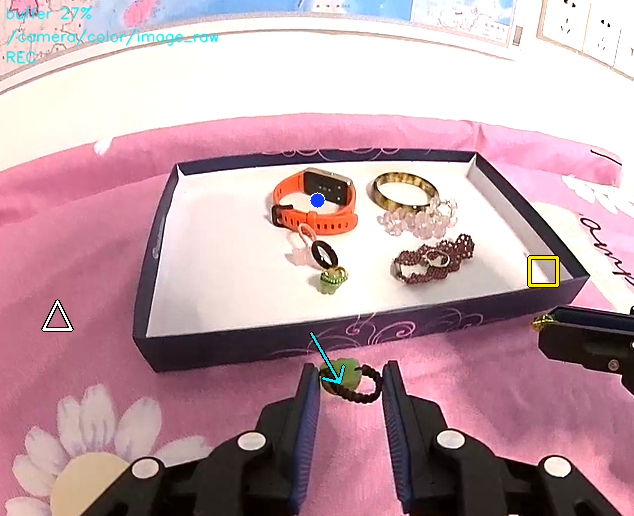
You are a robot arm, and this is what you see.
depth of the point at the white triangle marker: 19.7 centimeters
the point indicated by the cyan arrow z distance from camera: 11.8 centimeters
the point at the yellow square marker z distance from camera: 24.7 centimeters
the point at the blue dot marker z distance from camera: 29.6 centimeters
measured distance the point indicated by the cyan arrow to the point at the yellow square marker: 22.1 centimeters
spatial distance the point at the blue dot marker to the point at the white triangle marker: 22.4 centimeters
